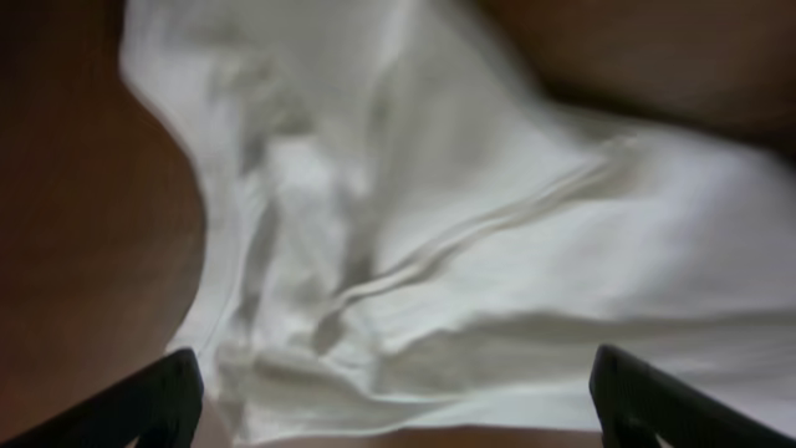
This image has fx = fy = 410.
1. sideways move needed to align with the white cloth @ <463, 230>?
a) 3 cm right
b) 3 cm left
a)
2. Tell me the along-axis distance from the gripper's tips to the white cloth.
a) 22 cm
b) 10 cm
b)
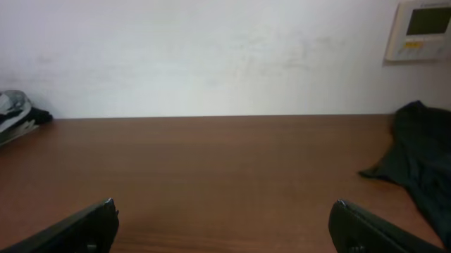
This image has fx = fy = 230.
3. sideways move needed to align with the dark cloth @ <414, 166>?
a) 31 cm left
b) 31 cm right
b)
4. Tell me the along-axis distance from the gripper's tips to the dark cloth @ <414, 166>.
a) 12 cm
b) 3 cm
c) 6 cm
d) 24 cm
d)
